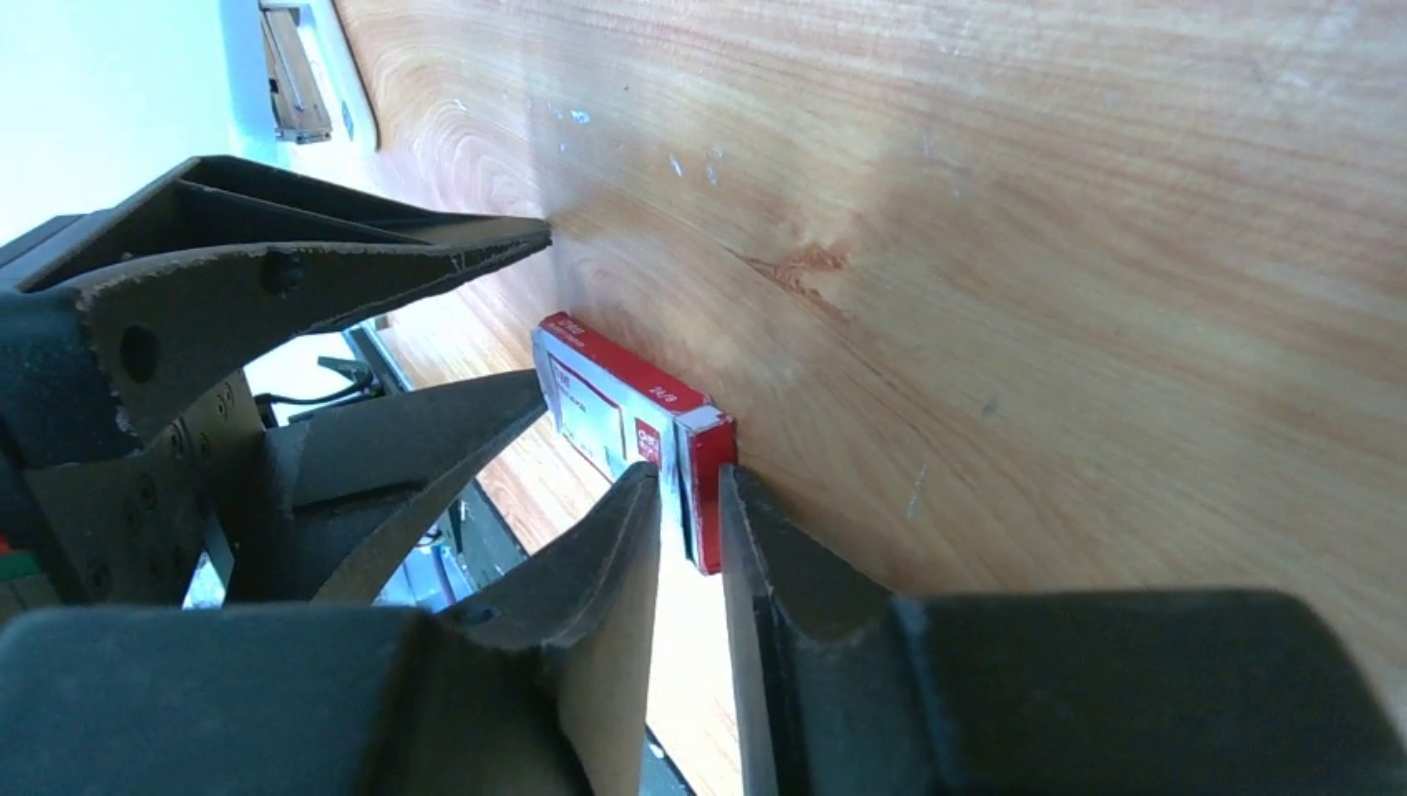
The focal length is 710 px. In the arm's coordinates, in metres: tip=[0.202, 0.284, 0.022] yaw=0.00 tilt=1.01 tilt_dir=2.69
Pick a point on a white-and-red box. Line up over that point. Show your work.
White-and-red box: pixel (632, 415)
Going straight down, the gripper lands at: (718, 460)
Offset right in the picture ≈ -0.016 m
Offset up in the picture ≈ 0.007 m
Picture right, in the arm's axes = (cos(yaw), sin(yaw)) = (cos(0.00), sin(0.00)) = (1.000, 0.000)
Picture up, in the arm's axes = (-sin(yaw), cos(yaw)) = (0.000, 1.000)
Move = offset right × picture right + offset up × picture up = -0.016 × (1.000, 0.000) + 0.007 × (0.000, 1.000) = (-0.016, 0.007) m
New position = tip + move = (0.202, 0.284) + (-0.016, 0.007) = (0.186, 0.291) m
Distance to move = √((-0.016)² + 0.007²) = 0.017 m
Lined up to begin with (within 0.02 m)? 0.017 < 0.02, so yes
